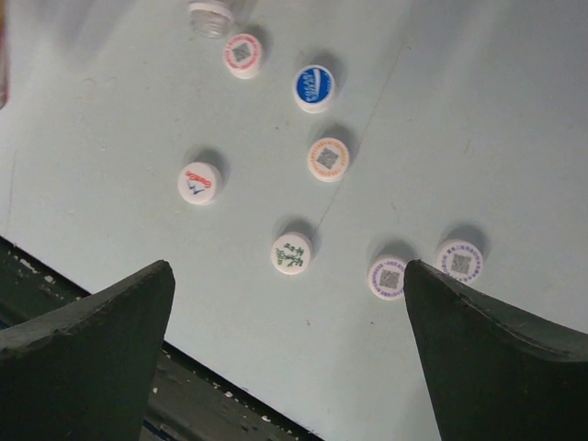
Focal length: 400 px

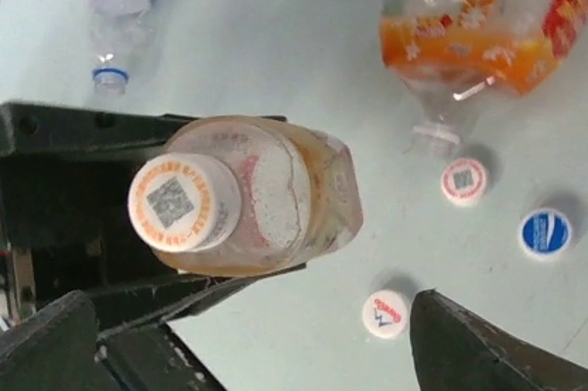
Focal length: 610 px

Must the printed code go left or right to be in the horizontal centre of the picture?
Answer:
Right
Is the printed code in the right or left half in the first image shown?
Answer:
Right
